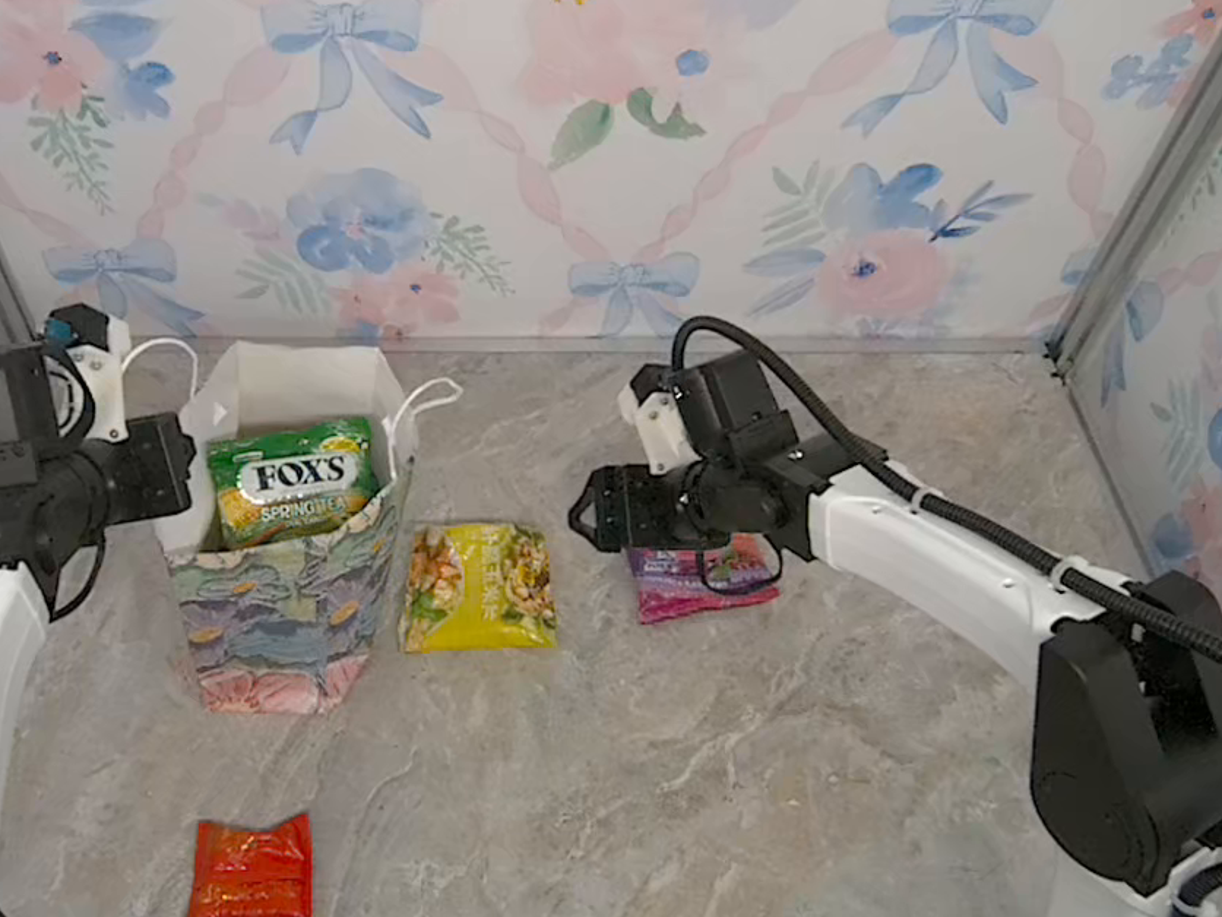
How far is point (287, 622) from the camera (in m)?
0.847
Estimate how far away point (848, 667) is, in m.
0.982
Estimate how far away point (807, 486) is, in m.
0.664
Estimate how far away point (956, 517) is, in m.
0.600
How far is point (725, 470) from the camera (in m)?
0.775
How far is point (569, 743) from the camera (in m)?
0.939
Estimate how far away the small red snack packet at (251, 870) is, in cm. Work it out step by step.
True size ≈ 9.5 cm
Opposite edges: (190, 872), (312, 867)
Size in the image = √((312 - 190)² + (872 - 867)²) = 122 px
Focal length ≈ 1090 px
Depth = focal length × true size / size in the image = 1090 × 9.5 / 122 = 84.9 cm
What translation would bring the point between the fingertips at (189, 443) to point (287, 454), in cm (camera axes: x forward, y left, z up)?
5.0, -6.5, -0.7
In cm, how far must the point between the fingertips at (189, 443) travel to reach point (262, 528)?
8.6
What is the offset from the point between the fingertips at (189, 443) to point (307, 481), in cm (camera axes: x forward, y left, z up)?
4.8, -8.1, -3.0
